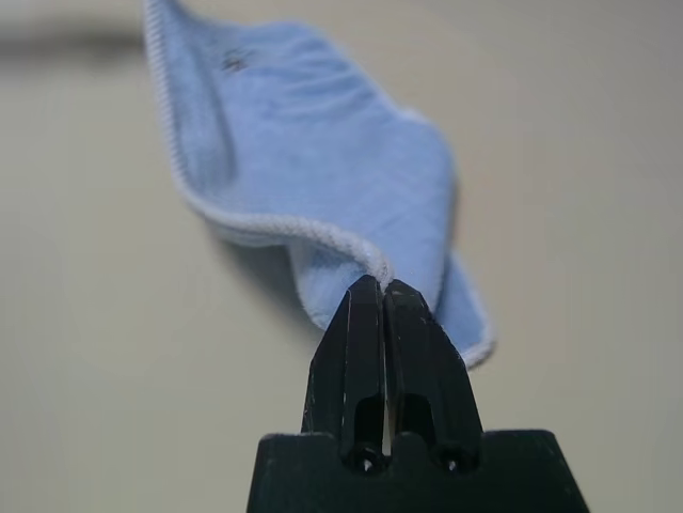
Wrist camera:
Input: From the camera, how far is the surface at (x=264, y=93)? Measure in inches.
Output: 12.9 in or so.
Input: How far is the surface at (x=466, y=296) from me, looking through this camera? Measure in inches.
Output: The depth is 10.5 in.
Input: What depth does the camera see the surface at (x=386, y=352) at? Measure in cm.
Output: I'd say 9.3 cm.
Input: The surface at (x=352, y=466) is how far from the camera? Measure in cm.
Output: It's 6.5 cm away.
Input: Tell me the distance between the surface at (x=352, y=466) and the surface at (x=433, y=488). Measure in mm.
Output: Looks like 13 mm.
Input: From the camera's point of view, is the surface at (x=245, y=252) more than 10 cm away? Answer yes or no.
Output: Yes
